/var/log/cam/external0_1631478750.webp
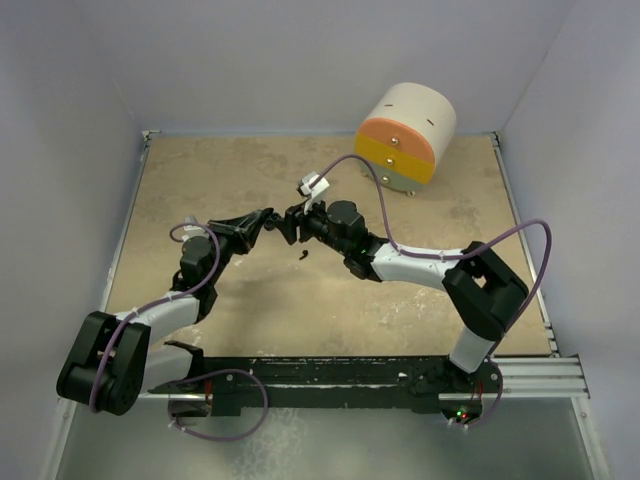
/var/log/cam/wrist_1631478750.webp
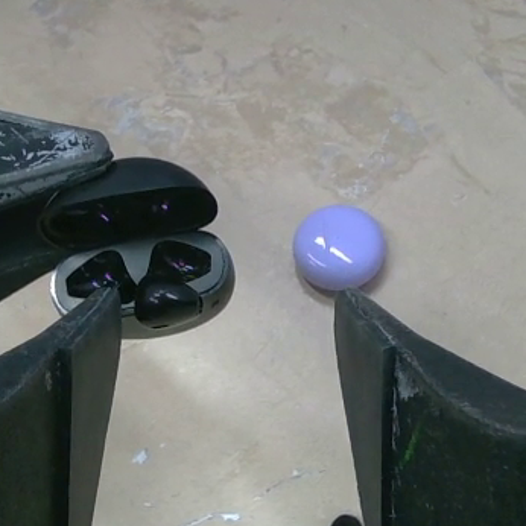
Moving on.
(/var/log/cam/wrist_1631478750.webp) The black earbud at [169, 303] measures 1.2 centimeters across.
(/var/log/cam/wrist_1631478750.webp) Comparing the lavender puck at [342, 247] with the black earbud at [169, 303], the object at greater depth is the lavender puck.
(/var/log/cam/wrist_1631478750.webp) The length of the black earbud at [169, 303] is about 1.7 centimeters.
